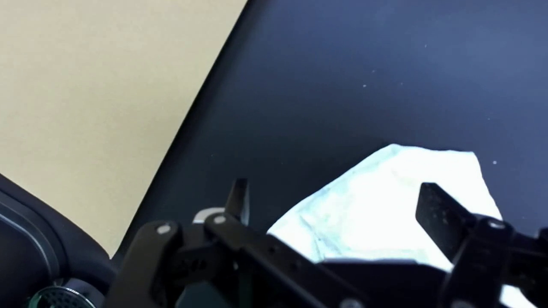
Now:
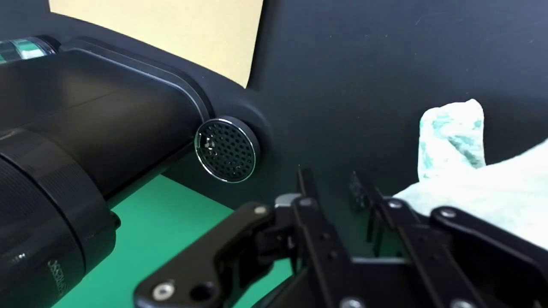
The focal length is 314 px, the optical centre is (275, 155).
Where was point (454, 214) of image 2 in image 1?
on the gripper
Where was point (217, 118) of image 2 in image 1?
[66, 283]
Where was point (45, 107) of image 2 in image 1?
out of view
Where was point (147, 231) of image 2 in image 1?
out of view
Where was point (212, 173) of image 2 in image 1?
out of view
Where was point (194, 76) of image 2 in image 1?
[53, 222]
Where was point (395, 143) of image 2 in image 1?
out of view
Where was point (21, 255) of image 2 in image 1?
out of view
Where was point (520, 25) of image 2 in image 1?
hidden
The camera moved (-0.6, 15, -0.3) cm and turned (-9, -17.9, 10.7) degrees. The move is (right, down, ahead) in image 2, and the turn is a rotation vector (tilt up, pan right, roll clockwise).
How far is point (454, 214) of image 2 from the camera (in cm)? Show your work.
Same point in image 1: it moves with the camera, so can't triangulate
Estimated depth: about 11.9 cm
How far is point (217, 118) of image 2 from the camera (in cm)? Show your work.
Same point in image 1: (66, 283)
Lens distortion: small
Without the rotation = (66, 283) rotated by (9, 17.9, -10.7) degrees = (210, 238)
Shift in y = 238 - 118 = 120 px
Pixels from centre = 238 - 155 = 83 px
Depth = (focal length * move down - pixels from centre * move ahead) / shift = (314 * 15 - 83 * (-0.3)) / 120 = (4710 - (-24.9)) / 120 = 4734.9 / 120 = 39.5 cm
